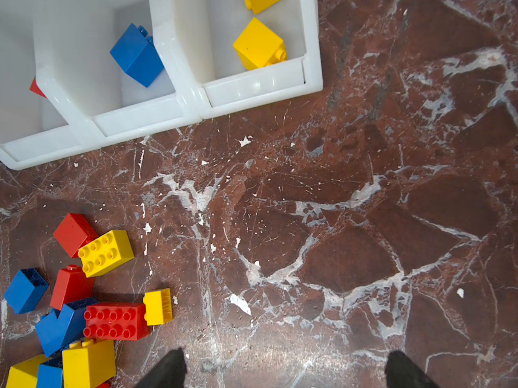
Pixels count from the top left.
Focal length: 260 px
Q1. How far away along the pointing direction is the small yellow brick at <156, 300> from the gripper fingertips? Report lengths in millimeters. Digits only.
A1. 138

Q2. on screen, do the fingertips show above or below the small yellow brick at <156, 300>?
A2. below

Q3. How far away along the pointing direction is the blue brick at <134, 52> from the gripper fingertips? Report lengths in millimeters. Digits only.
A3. 246

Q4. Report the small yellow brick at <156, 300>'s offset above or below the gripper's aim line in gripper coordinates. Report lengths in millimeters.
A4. down by 104

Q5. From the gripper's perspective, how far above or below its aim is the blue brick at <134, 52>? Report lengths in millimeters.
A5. up by 111

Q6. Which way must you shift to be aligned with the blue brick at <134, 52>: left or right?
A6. left

